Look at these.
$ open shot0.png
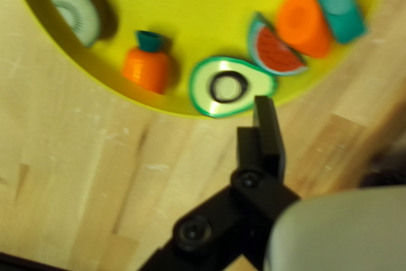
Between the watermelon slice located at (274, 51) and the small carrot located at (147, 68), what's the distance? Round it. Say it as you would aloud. four inches
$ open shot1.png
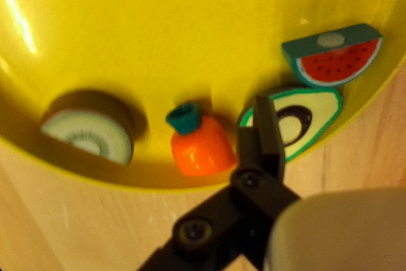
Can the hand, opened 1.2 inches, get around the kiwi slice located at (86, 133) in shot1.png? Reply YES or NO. NO
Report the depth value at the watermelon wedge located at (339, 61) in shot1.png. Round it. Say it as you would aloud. eight inches
